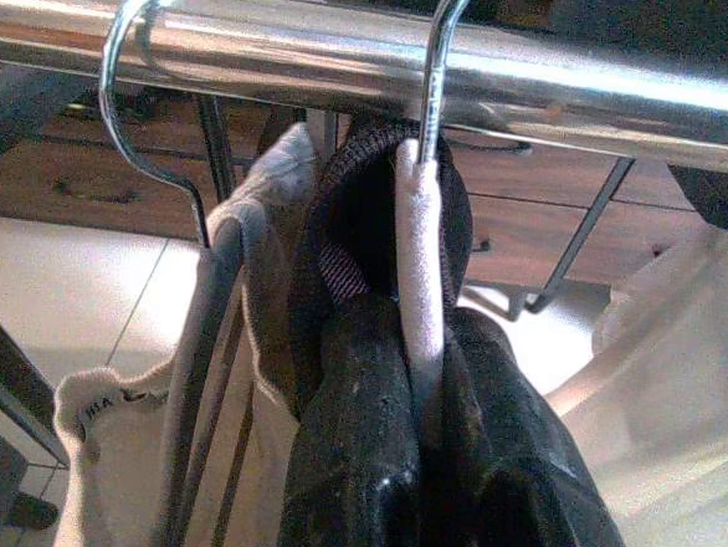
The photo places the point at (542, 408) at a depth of 64 millimeters.
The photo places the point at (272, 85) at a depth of 104 millimeters.
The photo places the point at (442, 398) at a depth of 71 millimeters.
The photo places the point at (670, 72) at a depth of 95 millimeters.
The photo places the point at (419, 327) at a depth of 73 millimeters.
